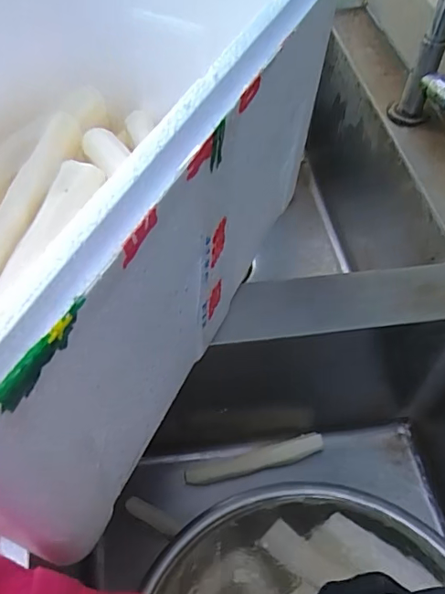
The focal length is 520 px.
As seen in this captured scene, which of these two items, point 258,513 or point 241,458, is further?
point 241,458

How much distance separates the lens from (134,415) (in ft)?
1.08

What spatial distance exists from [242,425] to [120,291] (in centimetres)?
48.2

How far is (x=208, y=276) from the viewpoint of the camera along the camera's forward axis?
0.37 meters

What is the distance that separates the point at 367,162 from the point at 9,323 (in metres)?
0.72

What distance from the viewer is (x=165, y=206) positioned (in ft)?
0.82

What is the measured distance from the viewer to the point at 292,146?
506 millimetres

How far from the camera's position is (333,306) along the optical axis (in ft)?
1.62

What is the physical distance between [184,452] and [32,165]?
0.38m

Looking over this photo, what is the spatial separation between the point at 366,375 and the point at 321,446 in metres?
0.12

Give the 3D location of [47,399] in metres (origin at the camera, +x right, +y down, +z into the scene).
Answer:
(-0.071, 0.042, 0.203)

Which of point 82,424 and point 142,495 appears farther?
point 142,495

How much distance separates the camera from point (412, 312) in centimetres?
49.6

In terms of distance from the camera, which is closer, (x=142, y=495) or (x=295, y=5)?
(x=295, y=5)

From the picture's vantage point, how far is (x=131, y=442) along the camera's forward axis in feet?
1.13

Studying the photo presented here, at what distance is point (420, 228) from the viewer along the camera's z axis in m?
0.63

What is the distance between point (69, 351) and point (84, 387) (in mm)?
38

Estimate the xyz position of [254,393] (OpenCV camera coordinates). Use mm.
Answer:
(37, 119, 620)

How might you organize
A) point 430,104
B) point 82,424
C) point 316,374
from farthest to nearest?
1. point 430,104
2. point 316,374
3. point 82,424

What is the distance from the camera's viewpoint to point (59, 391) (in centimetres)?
21.4

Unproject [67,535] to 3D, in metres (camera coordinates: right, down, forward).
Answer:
(-0.091, 0.140, 0.290)

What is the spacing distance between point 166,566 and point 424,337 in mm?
333

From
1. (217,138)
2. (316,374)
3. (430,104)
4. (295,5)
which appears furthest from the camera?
(430,104)
